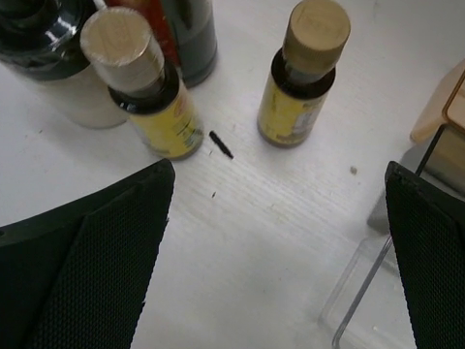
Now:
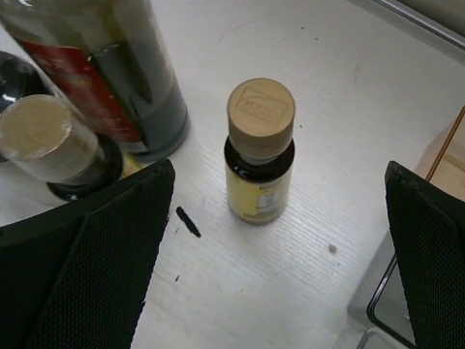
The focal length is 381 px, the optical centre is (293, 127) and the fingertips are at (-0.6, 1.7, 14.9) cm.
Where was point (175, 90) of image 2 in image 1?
[211, 20]
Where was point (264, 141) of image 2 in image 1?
[321, 55]
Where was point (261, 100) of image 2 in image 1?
[320, 17]
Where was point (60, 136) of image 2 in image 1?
[141, 46]
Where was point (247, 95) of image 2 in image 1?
[307, 12]
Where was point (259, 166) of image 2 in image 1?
[304, 84]
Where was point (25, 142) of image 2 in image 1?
[111, 50]
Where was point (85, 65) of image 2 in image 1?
out of view
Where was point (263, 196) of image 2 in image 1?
[302, 115]
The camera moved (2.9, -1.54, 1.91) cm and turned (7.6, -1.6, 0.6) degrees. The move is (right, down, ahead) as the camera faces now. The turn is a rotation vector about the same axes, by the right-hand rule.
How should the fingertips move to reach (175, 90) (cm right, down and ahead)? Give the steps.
In image 1: (211, 20)
Lens distortion: small
With the camera's turn undone = (211, 20) rotated by (-7.6, 1.6, -0.6) degrees = (223, 74)
Shift in x = 223 − 175 = 48 px
Pixels from centre = 223 − 293 = -70 px
Depth = (focal length × move right − pixels from centre × move ahead) ÷ shift = (381 × 2.9 − (-70) × 1.91) ÷ 48 = (1104.9 − (-133.7)) ÷ 48 = 1238.6 ÷ 48 = 25.8 cm
Right of the camera = (x − centre x) × depth ÷ focal length = (175 − 293) × 25.8 ÷ 381 = -8.0 cm
Down from the camera = (y − centre y) × depth ÷ focal length = (90 − 127) × 25.8 ÷ 381 = -2.5 cm
Offset = (right, down, depth) − fingertips = (-8.0, -2.5, 25.8) − (-0.6, 1.7, 14.9) = (-7.4, -4.2, 10.9) cm
Between the fingers? no
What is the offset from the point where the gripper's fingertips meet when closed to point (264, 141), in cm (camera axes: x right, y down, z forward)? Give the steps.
In image 1: (321, 55)
Lens distortion: small
With the camera's turn undone = (321, 55) rotated by (-7.6, 1.6, -0.6) degrees = (331, 106)
Shift in x = 331 − 264 = 67 px
Pixels from centre = 331 − 293 = 38 px
Depth = (focal length × move right − pixels from centre × move ahead) ÷ shift = (381 × 2.9 − 38 × 1.91) ÷ 67 = (1104.9 − 72.58) ÷ 67 = 1032.32 ÷ 67 = 15.4 cm
Right of the camera = (x − centre x) × depth ÷ focal length = (264 − 293) × 15.4 ÷ 381 = -1.2 cm
Down from the camera = (y − centre y) × depth ÷ focal length = (141 − 127) × 15.4 ÷ 381 = 0.6 cm
Offset = (right, down, depth) − fingertips = (-1.2, 0.6, 15.4) − (-0.6, 1.7, 14.9) = (-0.6, -1.1, 0.5) cm
Between the fingers? maybe
